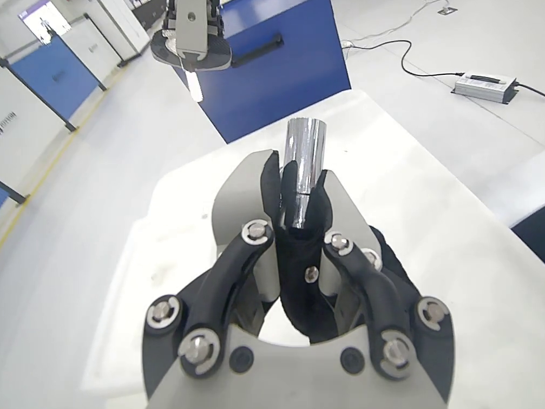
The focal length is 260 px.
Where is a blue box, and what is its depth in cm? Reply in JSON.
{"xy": [271, 65], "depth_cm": 64.7}
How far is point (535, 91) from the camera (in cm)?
122.4
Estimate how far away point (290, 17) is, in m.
0.590
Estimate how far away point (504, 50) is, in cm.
151.3
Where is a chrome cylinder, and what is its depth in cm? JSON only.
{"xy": [305, 141], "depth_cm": 11.6}
